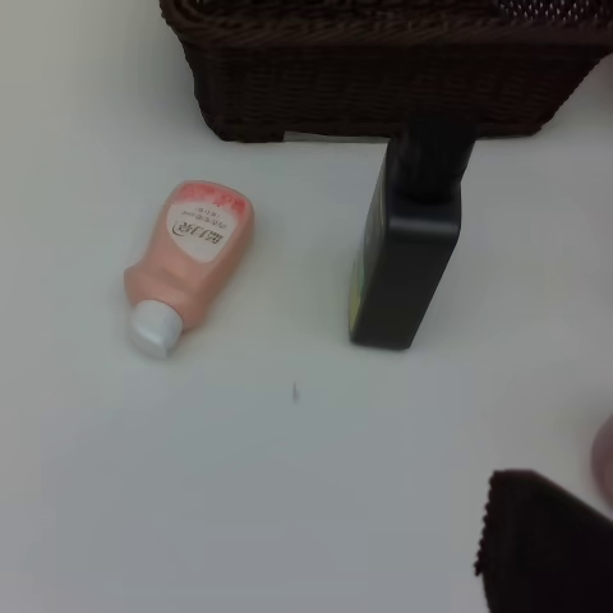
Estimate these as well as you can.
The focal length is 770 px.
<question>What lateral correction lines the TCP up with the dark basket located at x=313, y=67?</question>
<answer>right by 0.061 meters</answer>
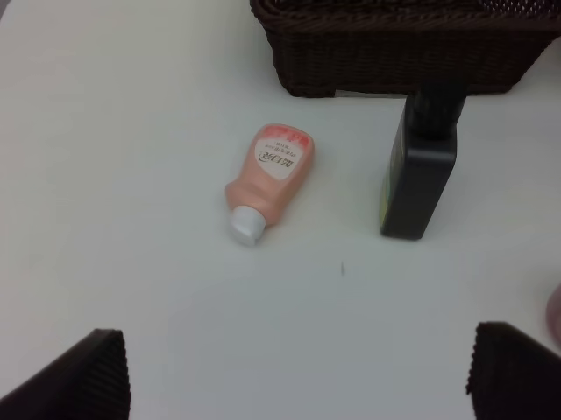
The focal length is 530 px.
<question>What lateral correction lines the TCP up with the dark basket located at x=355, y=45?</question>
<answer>right by 0.061 meters</answer>
